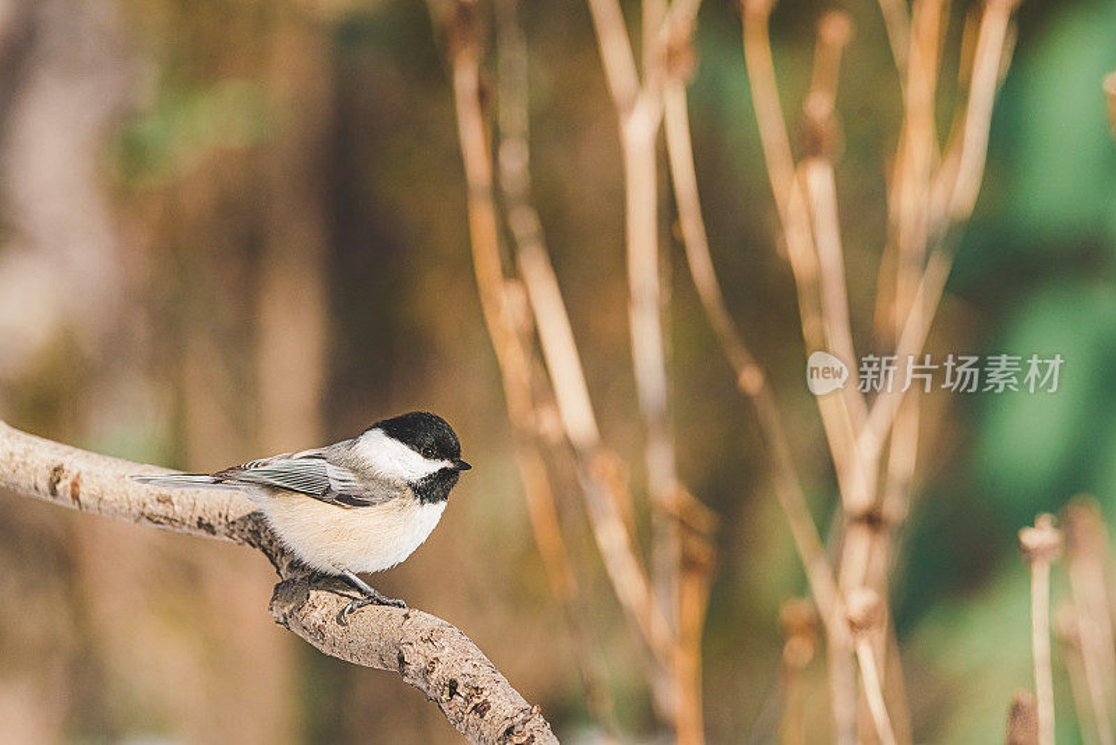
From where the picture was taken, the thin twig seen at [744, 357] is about 75.2cm away.
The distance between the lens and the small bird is 54.8cm.
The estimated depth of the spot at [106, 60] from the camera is 95.3cm.
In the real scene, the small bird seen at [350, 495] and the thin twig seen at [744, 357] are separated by 26.5cm, point to point.
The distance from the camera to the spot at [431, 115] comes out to 92.3cm.
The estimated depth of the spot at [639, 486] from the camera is 90.7cm.
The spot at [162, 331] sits 95.2cm from the camera.
